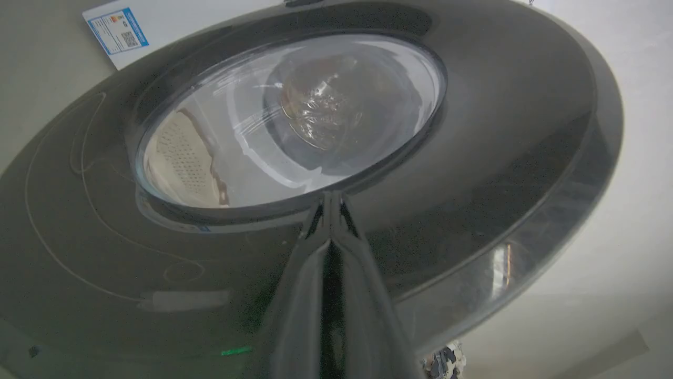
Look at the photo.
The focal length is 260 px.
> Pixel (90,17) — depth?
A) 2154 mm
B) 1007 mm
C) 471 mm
C) 471 mm
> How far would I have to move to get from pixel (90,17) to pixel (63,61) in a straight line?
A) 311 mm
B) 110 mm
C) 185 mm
B) 110 mm
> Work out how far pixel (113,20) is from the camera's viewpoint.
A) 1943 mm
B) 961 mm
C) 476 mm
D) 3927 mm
C) 476 mm
